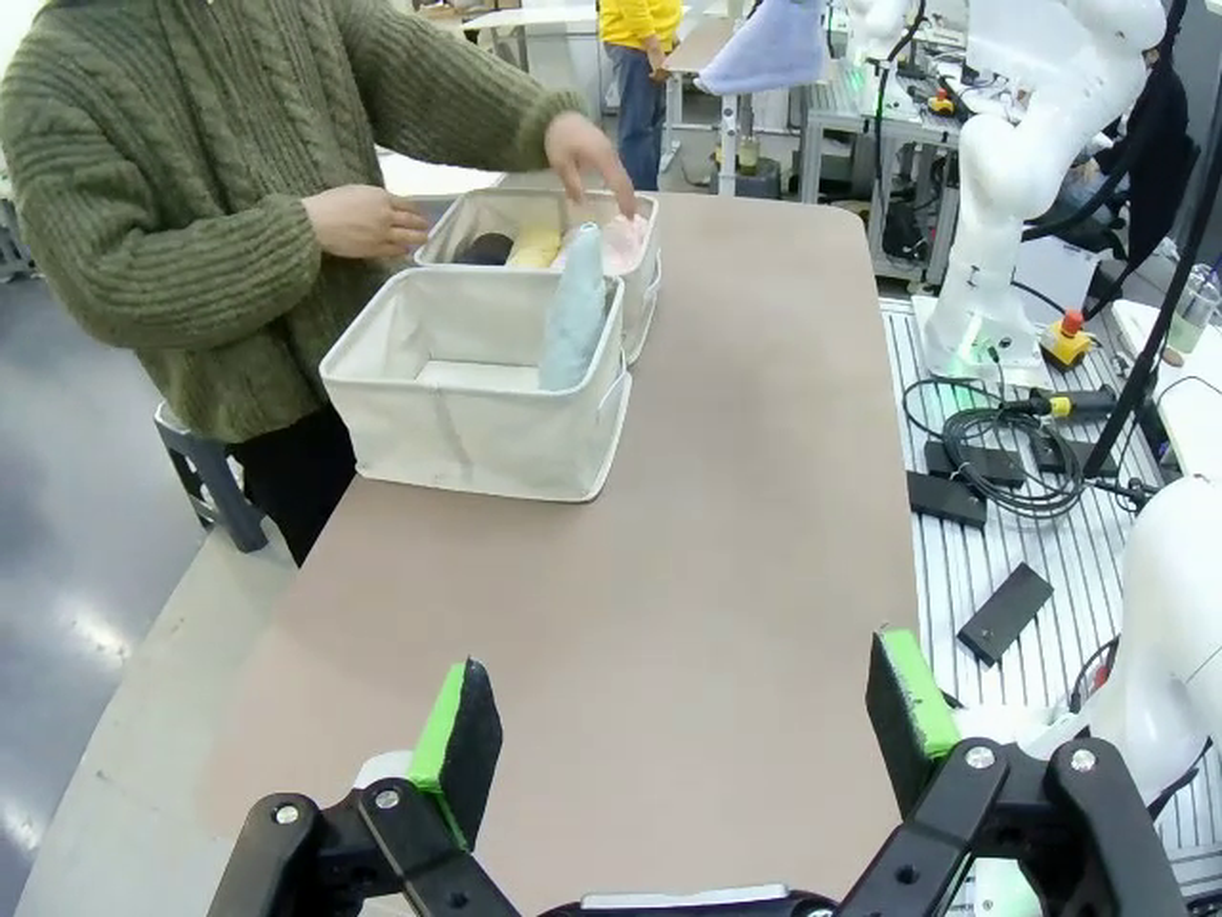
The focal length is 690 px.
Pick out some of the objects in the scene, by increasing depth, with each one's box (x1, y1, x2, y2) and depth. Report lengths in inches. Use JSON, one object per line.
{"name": "white fabric storage basket", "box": [321, 266, 632, 502], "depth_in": 24.3}
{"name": "light blue cloth", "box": [538, 224, 605, 392], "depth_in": 26.7}
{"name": "light blue cloth", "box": [697, 0, 825, 96], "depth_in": 32.7}
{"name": "black cloth", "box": [229, 407, 355, 565], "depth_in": 34.3}
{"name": "black cloth", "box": [454, 233, 514, 267], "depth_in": 36.8}
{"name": "yellow cloth", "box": [506, 227, 561, 269], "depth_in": 37.2}
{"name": "white fabric storage basket", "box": [414, 187, 661, 365], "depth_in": 37.3}
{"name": "gray stool", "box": [155, 401, 267, 554], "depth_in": 64.0}

